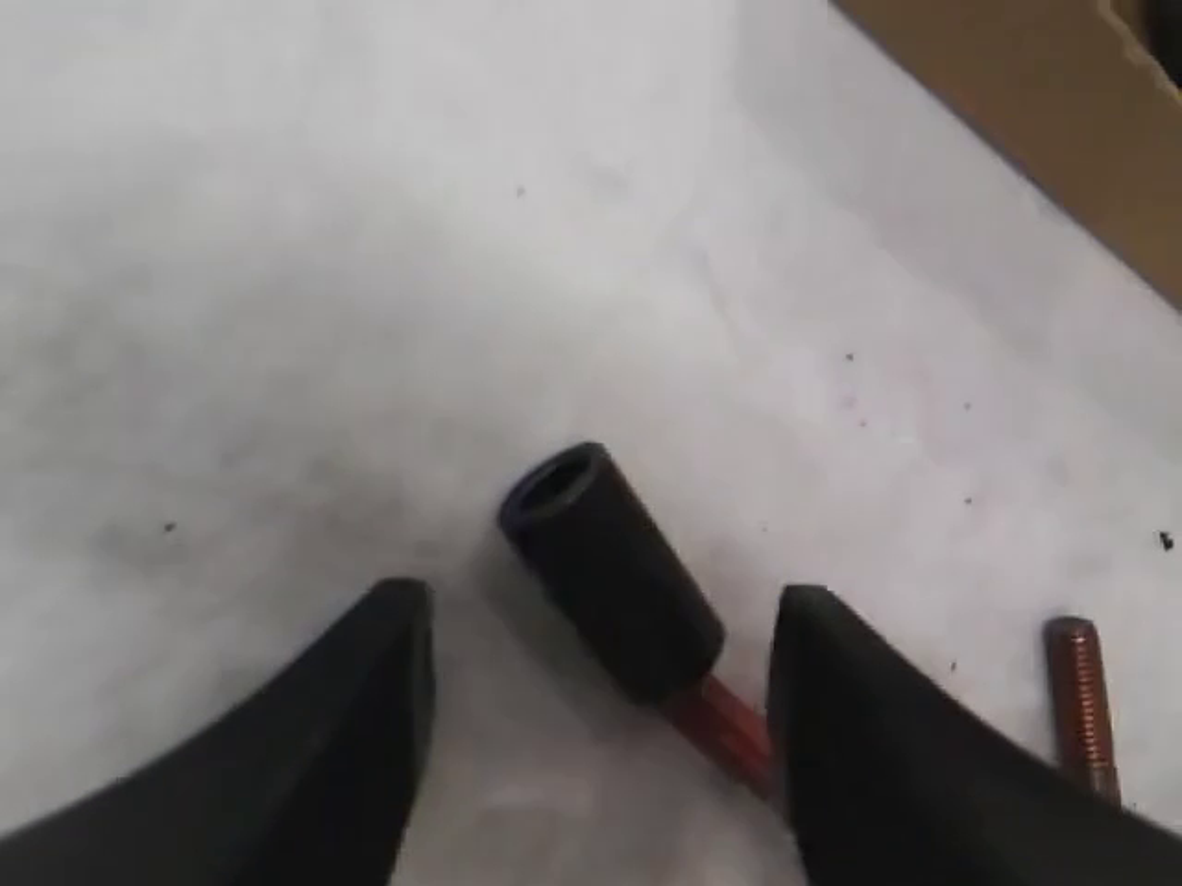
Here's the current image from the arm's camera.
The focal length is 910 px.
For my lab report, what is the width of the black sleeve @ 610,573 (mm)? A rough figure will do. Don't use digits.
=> Seventeen millimetres
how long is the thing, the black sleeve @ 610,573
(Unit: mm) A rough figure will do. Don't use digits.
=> Thirty-six millimetres
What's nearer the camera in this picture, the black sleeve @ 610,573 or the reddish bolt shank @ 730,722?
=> The black sleeve
